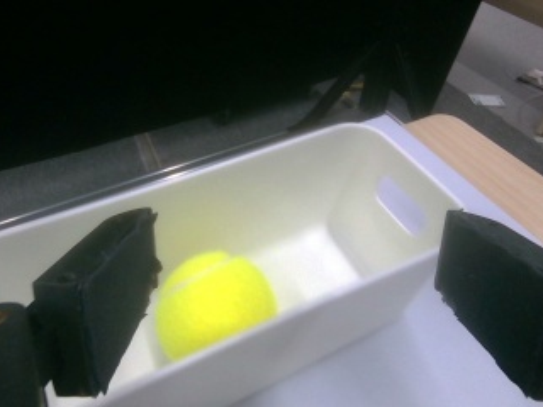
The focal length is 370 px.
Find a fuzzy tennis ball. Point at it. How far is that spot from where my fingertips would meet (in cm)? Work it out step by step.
Where the fingertips would meet: at (291, 224), depth ≈ 11.2 cm
Fuzzy tennis ball: at (216, 301), depth ≈ 18.8 cm
Forward = object depth − fingertip depth = 18.8 − 11.2 = 7.6 cm
Right of the fingertips ≈ -3.2 cm
Down from the fingertips ≈ 4.3 cm
Total distance = √(forward² + right² + down²) = √(7.6² + (-3.2)² + 4.3²) = 9.3 cm
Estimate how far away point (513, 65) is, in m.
1.799
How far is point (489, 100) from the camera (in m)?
1.588
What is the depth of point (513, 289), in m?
0.074
